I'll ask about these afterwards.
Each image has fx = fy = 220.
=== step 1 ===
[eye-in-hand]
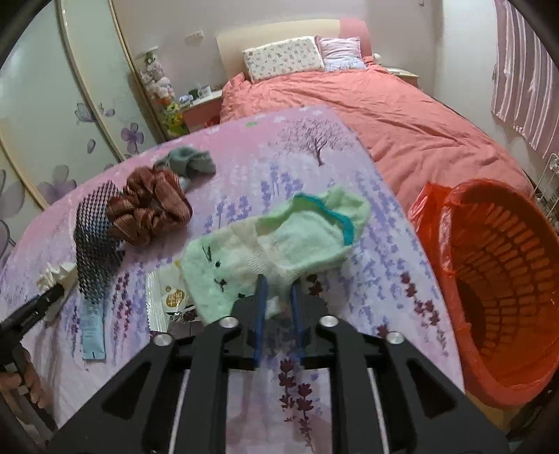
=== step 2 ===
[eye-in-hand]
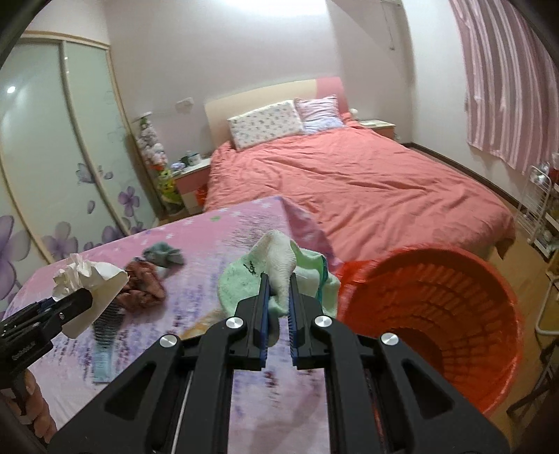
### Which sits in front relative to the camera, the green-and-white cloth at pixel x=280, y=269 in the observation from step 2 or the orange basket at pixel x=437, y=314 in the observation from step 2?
Looks like the green-and-white cloth.

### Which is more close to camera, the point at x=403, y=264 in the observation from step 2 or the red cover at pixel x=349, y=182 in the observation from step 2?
That would be the point at x=403, y=264 in the observation from step 2.

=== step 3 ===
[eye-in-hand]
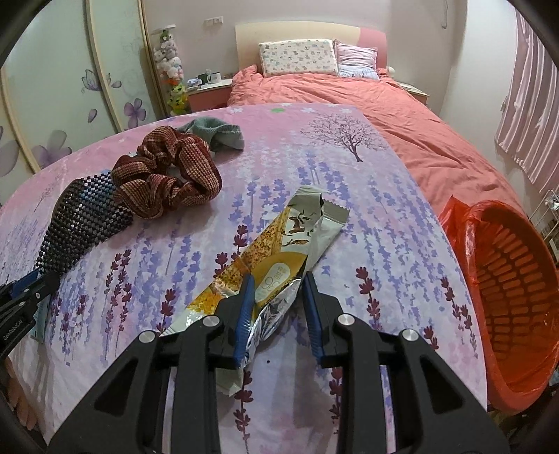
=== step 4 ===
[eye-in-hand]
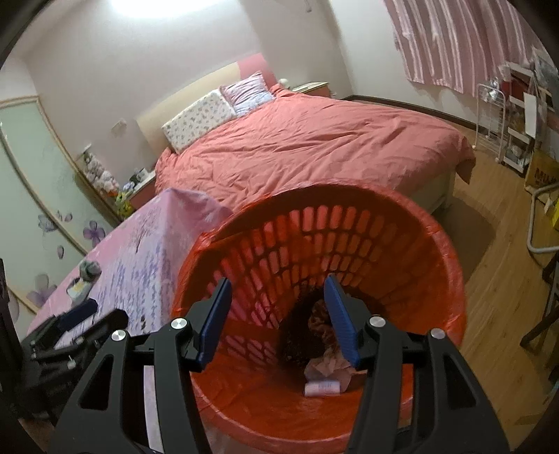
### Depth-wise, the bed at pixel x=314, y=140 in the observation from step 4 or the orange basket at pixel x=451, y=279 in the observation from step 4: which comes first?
The orange basket is closest.

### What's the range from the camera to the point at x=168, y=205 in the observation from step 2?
It's roughly 220.0 cm from the lens.

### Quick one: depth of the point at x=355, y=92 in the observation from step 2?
Somewhere near 204.1 cm.

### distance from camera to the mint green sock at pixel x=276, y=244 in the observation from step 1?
The mint green sock at pixel x=276, y=244 in the observation from step 1 sits about 12.8 cm away.

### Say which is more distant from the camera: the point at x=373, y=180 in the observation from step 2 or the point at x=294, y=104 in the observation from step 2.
The point at x=294, y=104 in the observation from step 2 is the farther one.

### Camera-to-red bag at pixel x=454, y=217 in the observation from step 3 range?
Its depth is about 18.9 cm.

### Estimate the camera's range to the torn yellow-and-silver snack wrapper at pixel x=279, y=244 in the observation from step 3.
It's 13.4 cm away.

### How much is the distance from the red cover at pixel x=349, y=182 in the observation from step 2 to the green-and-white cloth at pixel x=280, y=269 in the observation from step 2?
Roughly 100.8 cm in a straight line.

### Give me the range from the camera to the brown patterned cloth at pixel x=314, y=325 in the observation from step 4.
That's 34.2 cm.

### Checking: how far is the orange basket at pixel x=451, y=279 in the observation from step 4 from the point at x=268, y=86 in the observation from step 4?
It comes to 239.4 cm.

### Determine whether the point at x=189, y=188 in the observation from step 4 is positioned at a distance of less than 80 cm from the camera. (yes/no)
no

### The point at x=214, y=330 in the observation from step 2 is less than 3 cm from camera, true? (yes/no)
no

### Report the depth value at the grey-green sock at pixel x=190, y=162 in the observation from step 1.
23.8 cm.

